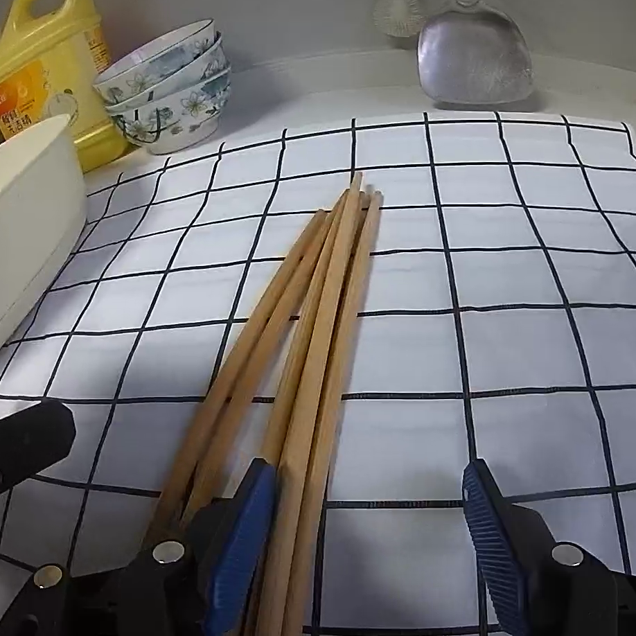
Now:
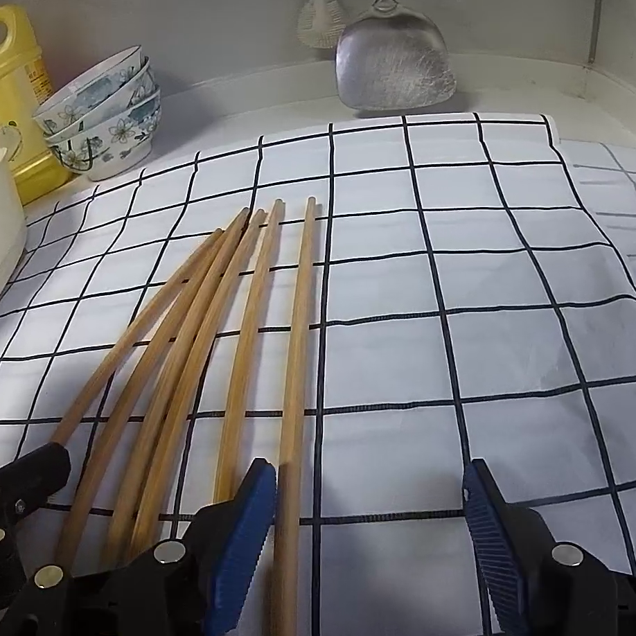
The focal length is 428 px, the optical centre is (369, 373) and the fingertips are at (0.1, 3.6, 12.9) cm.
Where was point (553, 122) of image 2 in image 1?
[632, 131]
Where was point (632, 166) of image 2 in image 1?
out of view
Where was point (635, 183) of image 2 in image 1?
out of view
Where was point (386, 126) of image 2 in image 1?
[479, 120]
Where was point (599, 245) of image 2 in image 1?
out of view
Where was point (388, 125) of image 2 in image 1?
[481, 120]
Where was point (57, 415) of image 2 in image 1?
[144, 394]
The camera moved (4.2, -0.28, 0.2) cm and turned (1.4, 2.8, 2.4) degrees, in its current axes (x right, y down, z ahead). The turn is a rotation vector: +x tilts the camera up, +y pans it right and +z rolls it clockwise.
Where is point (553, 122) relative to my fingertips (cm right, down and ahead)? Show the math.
Same point in image 1: (632, 131)
Lens distortion: too large to triangulate
Depth: about 22.9 cm
Right of the camera: about 12.2 cm
Down from the camera: about -16.7 cm
From the fingertips = (right, down, depth) - fingertips = (12.2, -16.7, 22.9) - (0.1, 3.6, 12.9) = (12.1, -20.3, 10.0) cm
Between the fingers? no
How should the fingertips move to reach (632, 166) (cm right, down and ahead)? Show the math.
Same point in image 1: out of view, so can't triangulate
Depth: about 22.0 cm
Right of the camera: about 17.5 cm
Down from the camera: about -13.8 cm
From the fingertips = (right, down, depth) - fingertips = (17.5, -13.8, 22.0) - (0.1, 3.6, 12.9) = (17.4, -17.4, 9.1) cm
Between the fingers? no
